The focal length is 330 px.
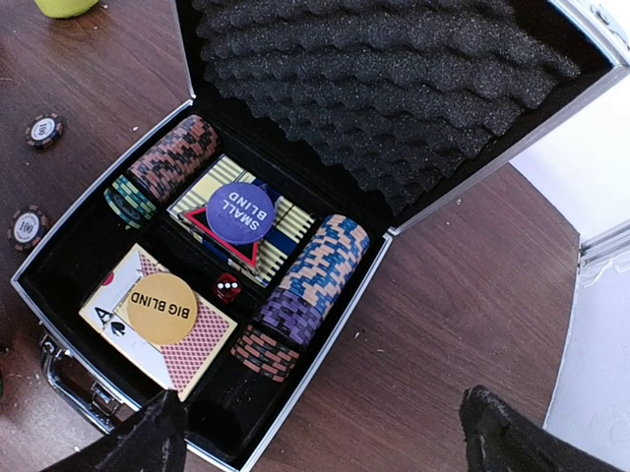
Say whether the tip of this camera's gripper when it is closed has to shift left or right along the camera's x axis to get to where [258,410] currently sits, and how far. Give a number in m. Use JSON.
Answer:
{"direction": "left", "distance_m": 0.042}

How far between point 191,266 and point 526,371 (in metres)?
0.338

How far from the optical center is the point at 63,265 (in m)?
0.190

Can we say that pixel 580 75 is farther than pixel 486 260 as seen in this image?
No

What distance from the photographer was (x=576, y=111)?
0.087m

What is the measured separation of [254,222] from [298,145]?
0.073 metres

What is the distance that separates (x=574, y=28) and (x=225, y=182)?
0.232 metres

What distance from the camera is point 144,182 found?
0.207 m

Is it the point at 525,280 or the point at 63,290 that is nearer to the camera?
the point at 63,290

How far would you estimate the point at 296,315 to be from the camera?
0.202 metres

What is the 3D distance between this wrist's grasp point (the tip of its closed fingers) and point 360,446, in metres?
0.169

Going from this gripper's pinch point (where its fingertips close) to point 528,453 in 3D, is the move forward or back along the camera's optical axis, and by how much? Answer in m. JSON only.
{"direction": "back", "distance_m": 0.038}

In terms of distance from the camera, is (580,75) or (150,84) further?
(150,84)

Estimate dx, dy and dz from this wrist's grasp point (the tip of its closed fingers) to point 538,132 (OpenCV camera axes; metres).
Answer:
(0.083, -0.094, 0.014)

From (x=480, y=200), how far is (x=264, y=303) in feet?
0.899

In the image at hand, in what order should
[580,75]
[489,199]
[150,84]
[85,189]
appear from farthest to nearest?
[489,199], [150,84], [85,189], [580,75]

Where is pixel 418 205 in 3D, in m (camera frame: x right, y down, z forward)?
(0.065, -0.019, 0.214)

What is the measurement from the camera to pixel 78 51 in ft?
0.917

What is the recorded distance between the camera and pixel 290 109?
0.735 ft

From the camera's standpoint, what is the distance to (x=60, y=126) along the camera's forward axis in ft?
0.786

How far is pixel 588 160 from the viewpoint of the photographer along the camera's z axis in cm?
33.2

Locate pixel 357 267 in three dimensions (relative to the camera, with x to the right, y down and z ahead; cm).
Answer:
(2.7, 2.5, 24.2)

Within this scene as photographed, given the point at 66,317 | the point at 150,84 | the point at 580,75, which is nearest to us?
the point at 580,75

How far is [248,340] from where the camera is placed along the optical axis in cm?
19.4

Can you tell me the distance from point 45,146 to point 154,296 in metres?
0.194

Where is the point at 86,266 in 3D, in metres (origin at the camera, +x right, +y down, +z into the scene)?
(-0.168, 0.024, 0.199)

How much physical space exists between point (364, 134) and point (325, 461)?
23.3 centimetres
